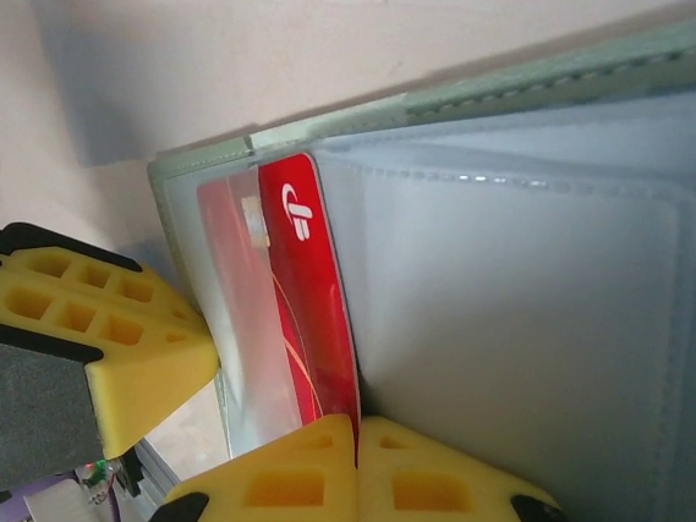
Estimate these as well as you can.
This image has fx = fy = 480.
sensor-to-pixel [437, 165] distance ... 7 centimeters
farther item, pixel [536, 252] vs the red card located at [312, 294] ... the red card located at [312, 294]
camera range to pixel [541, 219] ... 6 centimeters
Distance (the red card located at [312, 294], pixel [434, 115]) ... 4 centimeters
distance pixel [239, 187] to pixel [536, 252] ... 7 centimeters
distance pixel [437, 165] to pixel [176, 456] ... 24 centimeters
